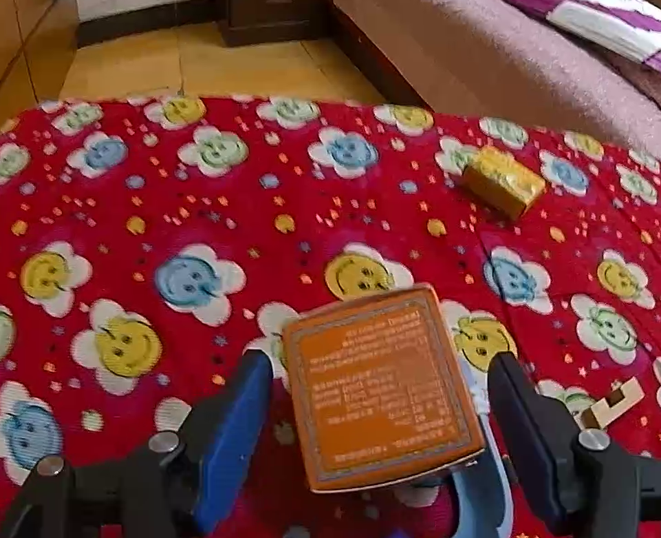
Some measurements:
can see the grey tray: N.
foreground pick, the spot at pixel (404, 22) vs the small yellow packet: small yellow packet
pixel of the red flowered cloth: (81, 179)
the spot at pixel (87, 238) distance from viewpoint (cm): 18.1
